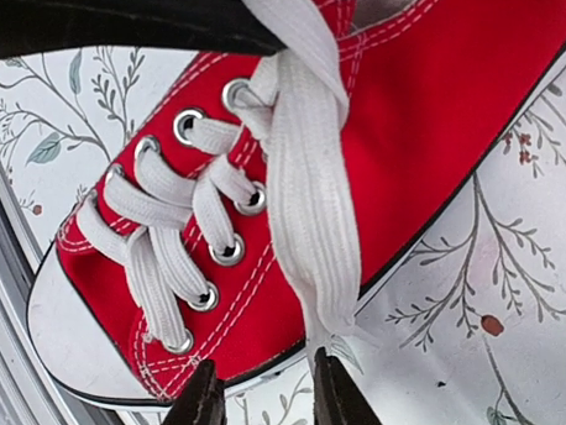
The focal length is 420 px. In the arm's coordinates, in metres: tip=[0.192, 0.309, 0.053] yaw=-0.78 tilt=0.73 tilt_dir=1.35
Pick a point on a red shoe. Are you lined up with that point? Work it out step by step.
Red shoe: pixel (471, 4)
Where the gripper would land, going straight down: (268, 374)
Error right in the picture ≈ 0.055 m
Error up in the picture ≈ 0.087 m
Picture right, in the arm's axes = (cos(yaw), sin(yaw)) = (cos(-0.78), sin(-0.78)) = (0.711, -0.703)
Picture up, in the arm's axes = (-sin(yaw), cos(yaw)) = (0.703, 0.711)
Move = error right × picture right + error up × picture up = 0.055 × (0.711, -0.703) + 0.087 × (0.703, 0.711) = (0.100, 0.023) m
New position = tip + move = (0.192, 0.309) + (0.100, 0.023) = (0.292, 0.332) m
Length of the move = √(0.100² + 0.023²) = 0.103 m
Lined up (within 0.02 m)? 0.103 ≥ 0.02, so no
